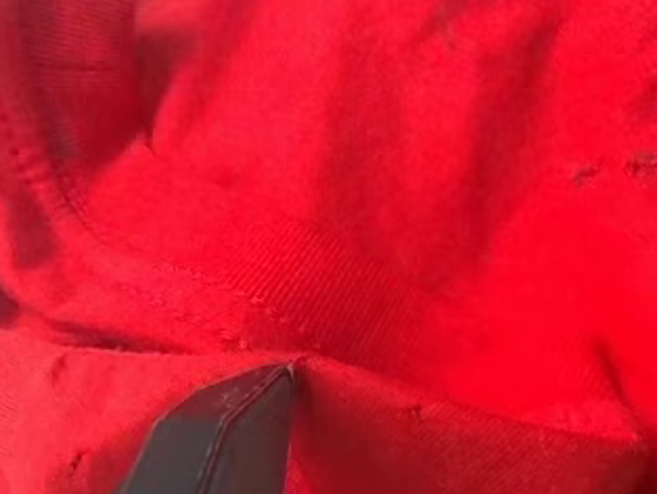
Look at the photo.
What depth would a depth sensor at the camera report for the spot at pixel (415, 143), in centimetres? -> roughly 14 cm
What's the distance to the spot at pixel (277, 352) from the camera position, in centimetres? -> roughly 11 cm
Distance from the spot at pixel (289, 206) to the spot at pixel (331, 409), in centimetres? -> roughly 5 cm
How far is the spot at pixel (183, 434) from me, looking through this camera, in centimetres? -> roughly 8 cm
